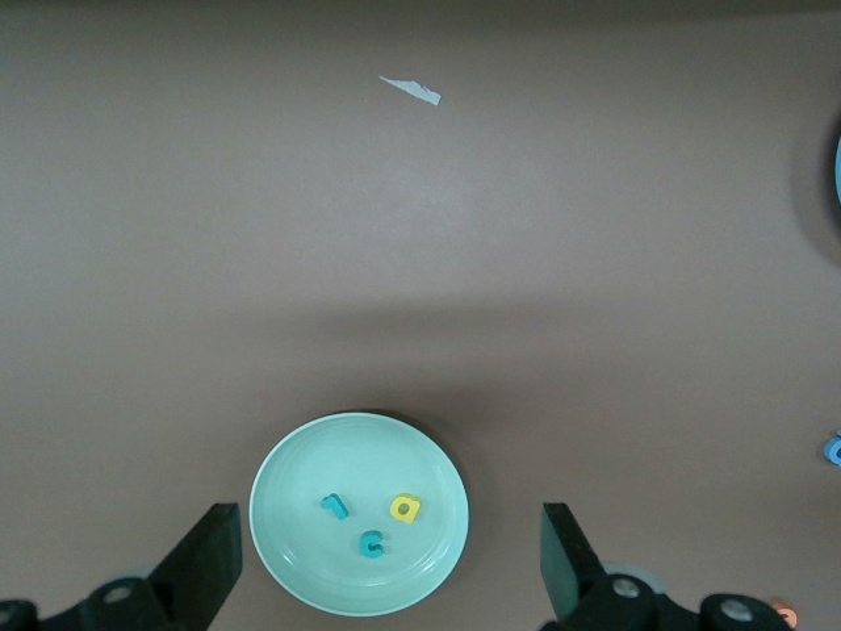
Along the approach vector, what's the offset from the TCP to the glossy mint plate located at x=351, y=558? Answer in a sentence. To be level with the glossy mint plate located at x=351, y=558, the gripper must still advance 30.4 cm.
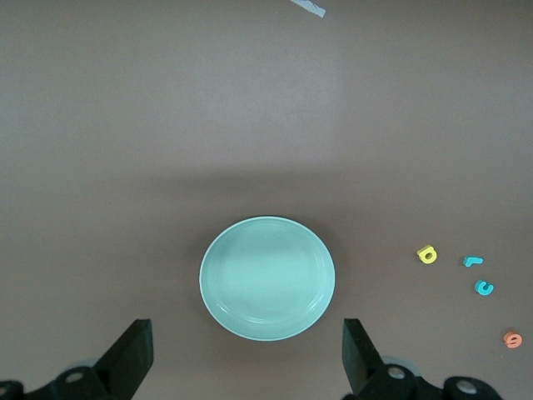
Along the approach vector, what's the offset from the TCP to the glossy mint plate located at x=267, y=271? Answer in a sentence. To be level with the glossy mint plate located at x=267, y=271, the gripper must still advance 32.1 cm.
